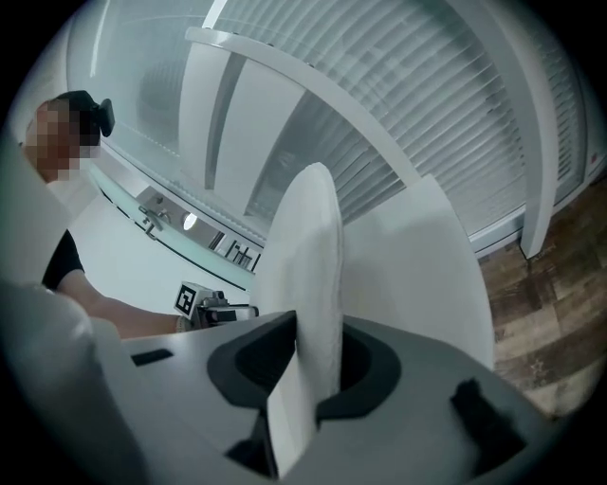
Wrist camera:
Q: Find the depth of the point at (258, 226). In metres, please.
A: 0.572
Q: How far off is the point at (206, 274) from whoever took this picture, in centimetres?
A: 108.1
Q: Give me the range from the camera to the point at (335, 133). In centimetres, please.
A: 36.3
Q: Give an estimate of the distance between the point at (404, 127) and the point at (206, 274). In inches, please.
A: 59.6
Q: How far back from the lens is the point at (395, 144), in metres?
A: 0.336
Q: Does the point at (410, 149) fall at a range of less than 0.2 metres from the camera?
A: no
